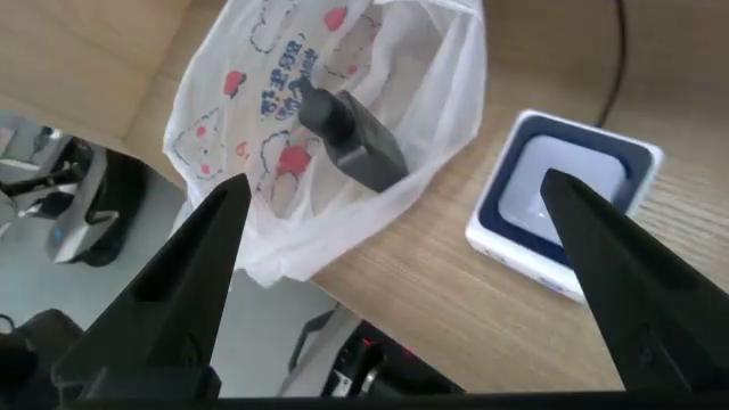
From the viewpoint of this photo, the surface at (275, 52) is 392 millimetres away.
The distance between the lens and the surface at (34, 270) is 1933 millimetres.
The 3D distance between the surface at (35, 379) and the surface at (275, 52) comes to 498 millimetres.
